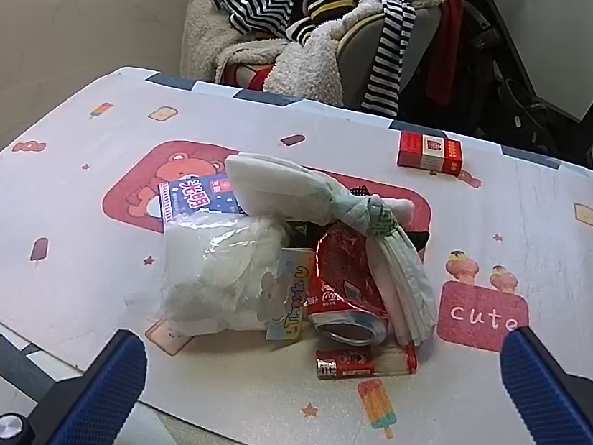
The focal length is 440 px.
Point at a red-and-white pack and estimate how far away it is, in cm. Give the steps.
Pixel: (429, 154)
Edges: (398, 149), (462, 158)
Apparent size = sqrt((462 - 398)^2 + (158 - 149)^2) = 65 px
Physical size: about 8.8 cm
Depth = focal length * physical size / apparent size = 440 * 8.8 / 65 = 59.6 cm
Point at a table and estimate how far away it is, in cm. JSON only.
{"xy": [576, 254], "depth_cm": 47.2}
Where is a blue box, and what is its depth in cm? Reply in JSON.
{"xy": [199, 197], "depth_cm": 44.2}
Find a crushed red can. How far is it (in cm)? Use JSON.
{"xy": [347, 280], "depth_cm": 35.0}
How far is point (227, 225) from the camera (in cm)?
36.1
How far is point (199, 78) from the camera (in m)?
1.052
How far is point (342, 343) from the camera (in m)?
0.360
